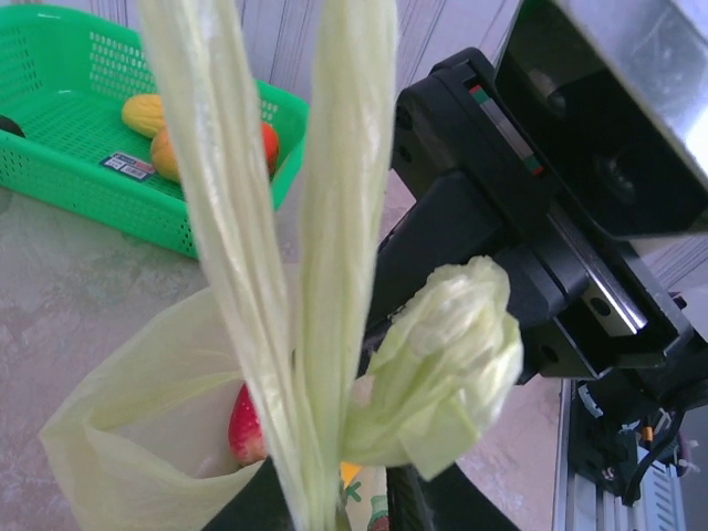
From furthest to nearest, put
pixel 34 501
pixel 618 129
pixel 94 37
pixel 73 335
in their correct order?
pixel 94 37 → pixel 73 335 → pixel 34 501 → pixel 618 129

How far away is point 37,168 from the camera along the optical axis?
376 mm

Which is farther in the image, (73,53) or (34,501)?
(73,53)

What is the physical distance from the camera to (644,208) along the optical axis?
0.078 metres

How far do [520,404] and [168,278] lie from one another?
1.252ft

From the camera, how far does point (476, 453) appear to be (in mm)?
397

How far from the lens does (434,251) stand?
0.110 metres

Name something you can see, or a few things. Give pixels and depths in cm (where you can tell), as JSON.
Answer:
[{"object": "red strawberry", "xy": [246, 426], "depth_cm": 30.6}, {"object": "rigid green basket", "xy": [65, 144]}]

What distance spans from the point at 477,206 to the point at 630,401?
0.432 meters

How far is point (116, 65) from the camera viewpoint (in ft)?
1.788

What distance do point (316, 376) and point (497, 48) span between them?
26.09 inches

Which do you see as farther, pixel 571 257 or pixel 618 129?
pixel 571 257

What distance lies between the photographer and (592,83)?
0.071m

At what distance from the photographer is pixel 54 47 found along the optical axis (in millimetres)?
523

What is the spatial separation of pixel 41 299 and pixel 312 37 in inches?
22.20

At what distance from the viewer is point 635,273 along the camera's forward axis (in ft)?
0.362

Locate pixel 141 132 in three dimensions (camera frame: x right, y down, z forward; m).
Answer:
(-0.258, -0.161, 0.529)

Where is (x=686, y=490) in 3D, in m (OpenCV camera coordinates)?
(0.347, 0.234, 0.440)
